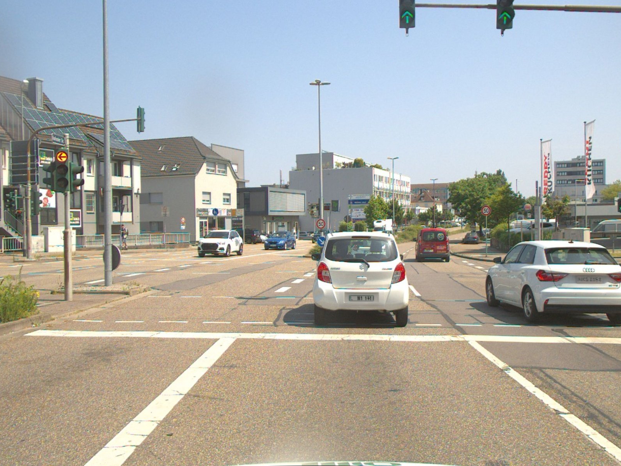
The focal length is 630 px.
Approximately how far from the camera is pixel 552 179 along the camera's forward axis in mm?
40461

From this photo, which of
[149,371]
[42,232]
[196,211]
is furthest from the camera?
[196,211]

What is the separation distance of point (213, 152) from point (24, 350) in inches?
2800

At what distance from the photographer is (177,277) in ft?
68.9

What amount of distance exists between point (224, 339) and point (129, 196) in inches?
2154

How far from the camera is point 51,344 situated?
28.6 feet

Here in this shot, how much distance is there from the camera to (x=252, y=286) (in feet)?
58.6

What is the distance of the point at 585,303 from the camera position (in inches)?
399

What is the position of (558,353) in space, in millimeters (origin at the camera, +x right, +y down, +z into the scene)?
(3216, 1490, 8088)

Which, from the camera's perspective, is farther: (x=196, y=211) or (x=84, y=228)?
(x=196, y=211)

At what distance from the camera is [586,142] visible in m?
35.1

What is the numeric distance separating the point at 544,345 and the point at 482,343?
2.77ft

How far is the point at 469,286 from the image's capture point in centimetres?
1846

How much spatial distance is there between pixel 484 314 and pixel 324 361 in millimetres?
5548

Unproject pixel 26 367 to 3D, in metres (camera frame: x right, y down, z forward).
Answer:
(-3.27, 1.47, 7.27)

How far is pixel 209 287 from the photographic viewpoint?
17.5 metres

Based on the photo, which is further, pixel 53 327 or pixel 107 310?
pixel 107 310

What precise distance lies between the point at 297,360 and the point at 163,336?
268 cm

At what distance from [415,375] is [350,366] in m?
0.79

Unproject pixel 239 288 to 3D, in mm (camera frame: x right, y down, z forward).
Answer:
(-1957, 1466, 17303)

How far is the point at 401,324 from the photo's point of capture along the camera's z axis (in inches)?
410

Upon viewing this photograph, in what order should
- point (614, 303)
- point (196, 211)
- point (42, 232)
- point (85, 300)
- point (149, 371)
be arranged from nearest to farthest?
point (149, 371) < point (614, 303) < point (85, 300) < point (42, 232) < point (196, 211)

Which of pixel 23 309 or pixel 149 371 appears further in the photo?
pixel 23 309
